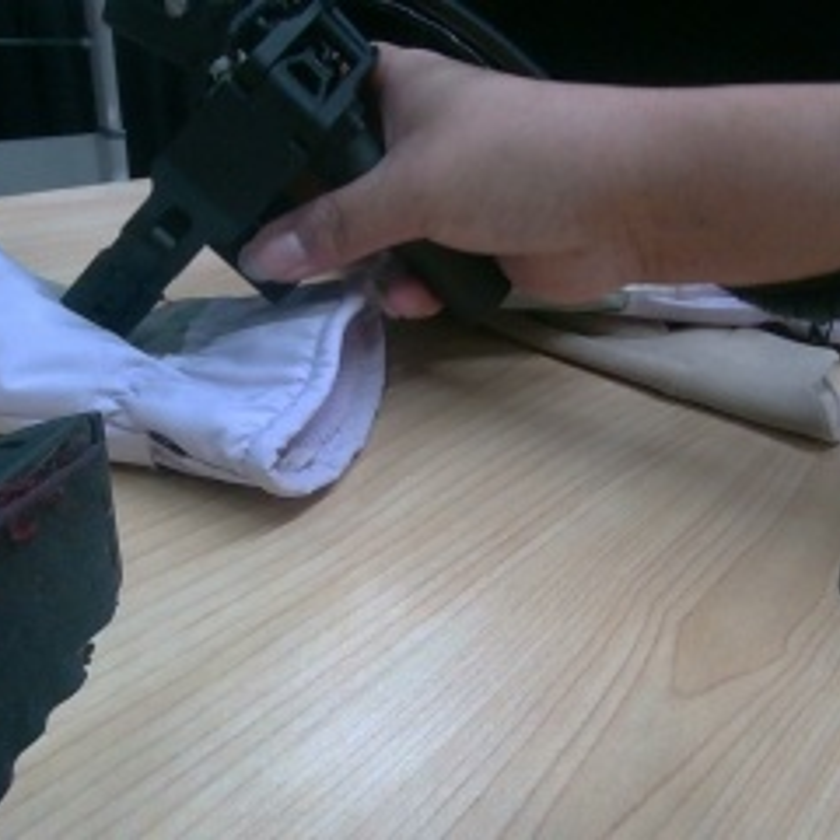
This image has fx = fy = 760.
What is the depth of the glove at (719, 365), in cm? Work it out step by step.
Real span: about 12.6 cm
Edge pixels: (526, 312), (837, 398)
Span in the image = sqrt((837 - 526)^2 + (398 - 312)^2) = 323 px
Depth = focal length * real span / span in the image = 760 * 12.6 / 323 = 29.6 cm
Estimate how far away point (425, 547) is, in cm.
20.8
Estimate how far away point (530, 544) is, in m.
0.213
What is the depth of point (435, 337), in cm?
33.3
